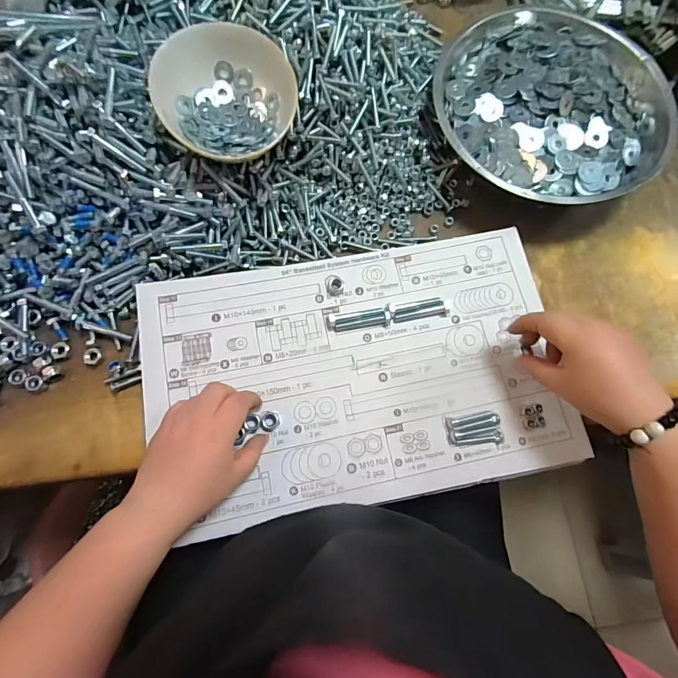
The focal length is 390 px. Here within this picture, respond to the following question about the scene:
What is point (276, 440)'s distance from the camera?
35.4 cm

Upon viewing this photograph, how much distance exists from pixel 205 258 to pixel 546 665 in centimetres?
39.9

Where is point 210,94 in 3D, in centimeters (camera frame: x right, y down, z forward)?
(-13.3, -25.5, 40.7)

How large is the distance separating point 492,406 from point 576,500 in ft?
2.998

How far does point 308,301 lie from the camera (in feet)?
1.296

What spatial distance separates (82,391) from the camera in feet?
1.239

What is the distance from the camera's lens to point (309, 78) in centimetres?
40.2

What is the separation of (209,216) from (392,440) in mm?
286

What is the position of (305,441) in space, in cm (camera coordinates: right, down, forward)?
(-3.0, 9.4, 35.8)

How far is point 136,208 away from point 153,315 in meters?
0.106

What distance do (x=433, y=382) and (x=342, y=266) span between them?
148 millimetres

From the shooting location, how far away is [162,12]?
0.476 m

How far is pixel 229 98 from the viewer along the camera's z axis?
416 millimetres

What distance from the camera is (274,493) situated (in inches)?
13.48

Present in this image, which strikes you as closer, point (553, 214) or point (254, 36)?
point (254, 36)

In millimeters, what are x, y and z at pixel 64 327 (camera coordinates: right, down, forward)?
(-270, -11, 385)

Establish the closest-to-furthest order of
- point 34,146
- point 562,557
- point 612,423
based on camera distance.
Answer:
point 612,423
point 34,146
point 562,557

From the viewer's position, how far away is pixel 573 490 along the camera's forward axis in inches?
41.68

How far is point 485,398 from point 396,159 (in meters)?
0.271

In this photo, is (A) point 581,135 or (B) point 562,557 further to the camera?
(B) point 562,557

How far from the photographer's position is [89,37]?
0.373 m

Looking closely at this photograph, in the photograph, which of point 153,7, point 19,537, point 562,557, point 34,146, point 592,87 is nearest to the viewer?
point 34,146
